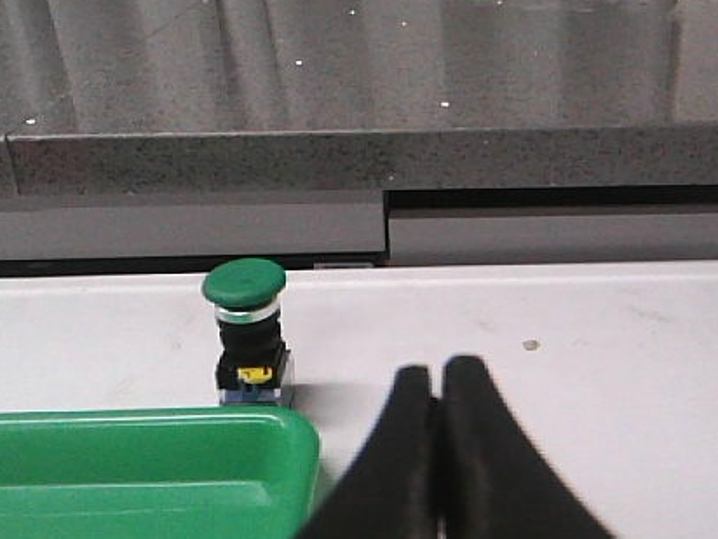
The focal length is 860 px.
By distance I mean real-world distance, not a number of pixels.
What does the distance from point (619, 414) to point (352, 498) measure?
365 mm

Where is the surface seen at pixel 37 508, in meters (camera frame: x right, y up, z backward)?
(-0.138, -0.102, -0.398)

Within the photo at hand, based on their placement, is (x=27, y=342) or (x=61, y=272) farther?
(x=61, y=272)

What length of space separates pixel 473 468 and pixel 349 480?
0.48 inches

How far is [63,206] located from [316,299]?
0.569 feet

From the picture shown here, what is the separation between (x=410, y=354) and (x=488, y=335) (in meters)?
0.05

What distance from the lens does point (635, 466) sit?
389mm

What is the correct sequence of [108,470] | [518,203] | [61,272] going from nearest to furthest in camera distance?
[108,470], [518,203], [61,272]

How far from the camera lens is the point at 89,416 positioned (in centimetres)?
40.6

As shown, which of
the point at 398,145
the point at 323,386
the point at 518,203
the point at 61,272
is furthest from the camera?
the point at 61,272

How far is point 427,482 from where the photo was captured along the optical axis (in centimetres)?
8.5

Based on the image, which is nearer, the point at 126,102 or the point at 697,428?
the point at 697,428

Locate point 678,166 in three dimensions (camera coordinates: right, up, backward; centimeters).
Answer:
(19.4, 6.2, -50.4)

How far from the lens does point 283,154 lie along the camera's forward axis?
0.53m

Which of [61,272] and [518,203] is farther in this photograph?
[61,272]

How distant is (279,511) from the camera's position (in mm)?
377

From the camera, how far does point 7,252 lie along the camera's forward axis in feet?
1.93

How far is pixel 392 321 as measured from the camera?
50.9 cm

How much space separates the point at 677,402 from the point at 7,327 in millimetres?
382

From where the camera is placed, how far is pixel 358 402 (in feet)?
1.46

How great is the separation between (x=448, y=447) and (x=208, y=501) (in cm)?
32.2

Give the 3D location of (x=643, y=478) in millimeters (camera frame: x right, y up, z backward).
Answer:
(126, -92, -382)

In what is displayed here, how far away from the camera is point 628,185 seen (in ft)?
1.72
